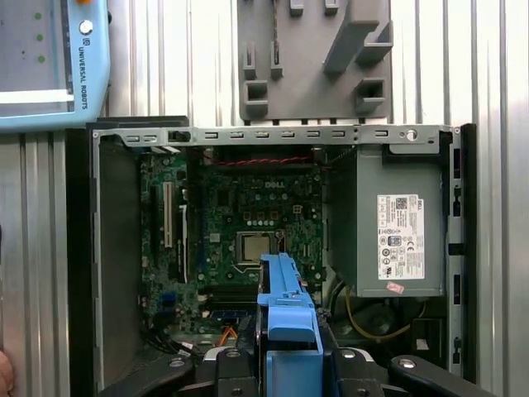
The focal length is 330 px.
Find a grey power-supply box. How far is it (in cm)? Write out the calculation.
Location: (397, 224)
Opposite edges: (395, 145), (395, 296)
Span in the image = 296 − 145 = 151 px
Real span ≈ 13.7 cm
Distance from the camera = focal length × real span ÷ span in the image = 330 × 13.7 ÷ 151 = 29.9 cm
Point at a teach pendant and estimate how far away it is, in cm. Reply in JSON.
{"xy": [50, 67], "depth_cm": 42.2}
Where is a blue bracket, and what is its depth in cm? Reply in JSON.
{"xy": [288, 310], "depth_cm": 13.8}
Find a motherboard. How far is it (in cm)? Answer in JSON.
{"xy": [249, 215], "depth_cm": 43.4}
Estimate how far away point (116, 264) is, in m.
0.34
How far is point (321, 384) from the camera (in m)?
0.12
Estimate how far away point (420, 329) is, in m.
0.30
